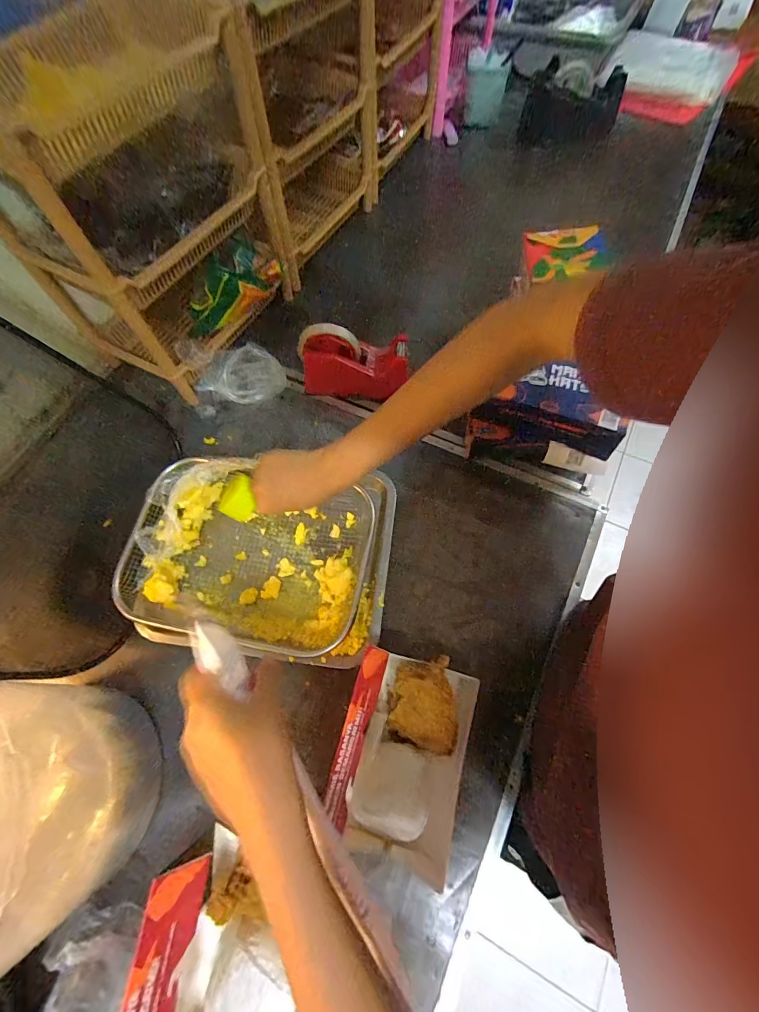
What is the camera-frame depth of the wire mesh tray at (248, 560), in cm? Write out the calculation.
Opposite edges: (118, 562), (371, 562)
Real size across the line of sight ≈ 32.0 cm
Apparent size = 371 - 118 = 253 px
Focal length ≈ 390 px
Depth = focal length · real size / apparent size = 390 · 32.0 / 253 = 49.3 cm
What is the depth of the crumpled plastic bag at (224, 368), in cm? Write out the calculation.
Opposite edges: (182, 361), (282, 365)
Real size across the line of sight ≈ 15.7 cm
Apparent size = √((282 - 182)² + (365 - 361)²) = 100 px
Depth = focal length · real size / apparent size = 390 · 15.7 / 100 = 61.2 cm
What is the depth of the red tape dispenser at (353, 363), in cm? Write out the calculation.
Opposite edges: (298, 355), (410, 369)
Real size across the line of sight ≈ 16.7 cm
Apparent size = √((410 - 298)² + (369 - 355)²) = 113 px
Depth = focal length · real size / apparent size = 390 · 16.7 / 113 = 57.6 cm
